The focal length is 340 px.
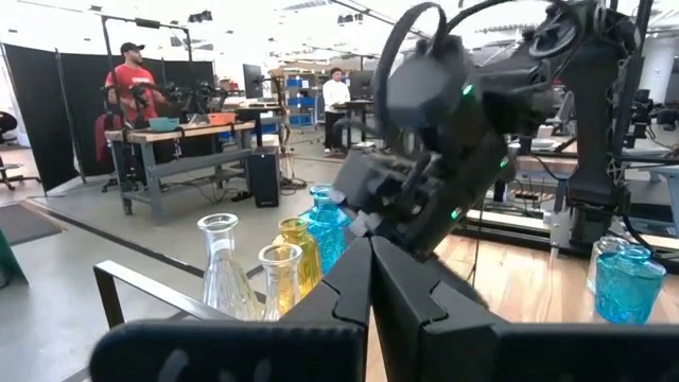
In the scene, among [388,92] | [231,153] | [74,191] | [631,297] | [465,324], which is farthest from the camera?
[74,191]

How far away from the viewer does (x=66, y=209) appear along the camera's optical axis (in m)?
3.627

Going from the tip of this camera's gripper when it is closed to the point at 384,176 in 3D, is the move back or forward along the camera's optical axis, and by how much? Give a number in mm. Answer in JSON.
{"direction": "forward", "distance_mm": 133}

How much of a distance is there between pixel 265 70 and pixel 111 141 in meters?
2.531

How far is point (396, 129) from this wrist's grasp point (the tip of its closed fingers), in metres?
0.164

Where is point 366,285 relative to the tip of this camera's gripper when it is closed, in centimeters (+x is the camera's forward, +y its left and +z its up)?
(-3.7, 0.5, 0.0)

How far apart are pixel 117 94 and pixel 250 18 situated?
8.149 ft

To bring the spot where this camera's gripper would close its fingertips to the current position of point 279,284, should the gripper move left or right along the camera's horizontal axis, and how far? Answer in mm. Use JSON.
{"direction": "left", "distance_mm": 63}

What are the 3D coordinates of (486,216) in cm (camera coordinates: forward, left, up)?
(80.6, -34.0, -5.4)

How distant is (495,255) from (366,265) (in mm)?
641

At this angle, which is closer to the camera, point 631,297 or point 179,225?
point 631,297

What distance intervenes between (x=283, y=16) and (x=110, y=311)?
5571 mm

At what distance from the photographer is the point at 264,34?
16.898 ft

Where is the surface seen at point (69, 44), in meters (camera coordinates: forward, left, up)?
(4.114, 3.294, 1.812)

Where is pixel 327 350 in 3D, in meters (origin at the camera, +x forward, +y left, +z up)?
(0.035, 0.001, -0.016)

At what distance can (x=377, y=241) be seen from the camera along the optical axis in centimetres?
10.1

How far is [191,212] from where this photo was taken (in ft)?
11.345

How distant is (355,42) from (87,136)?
3.834 meters

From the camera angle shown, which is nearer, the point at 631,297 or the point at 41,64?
the point at 631,297

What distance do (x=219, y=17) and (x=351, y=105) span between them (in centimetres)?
226.8

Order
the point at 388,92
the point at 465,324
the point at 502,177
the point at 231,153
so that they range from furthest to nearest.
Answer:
the point at 231,153 > the point at 502,177 > the point at 388,92 > the point at 465,324

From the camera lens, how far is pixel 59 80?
12.958ft

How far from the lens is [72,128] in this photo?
4.101 metres

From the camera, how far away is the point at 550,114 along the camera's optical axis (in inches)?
11.34

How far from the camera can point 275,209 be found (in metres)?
3.531

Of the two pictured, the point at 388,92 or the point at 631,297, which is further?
the point at 631,297

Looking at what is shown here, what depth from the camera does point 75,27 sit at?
4110mm
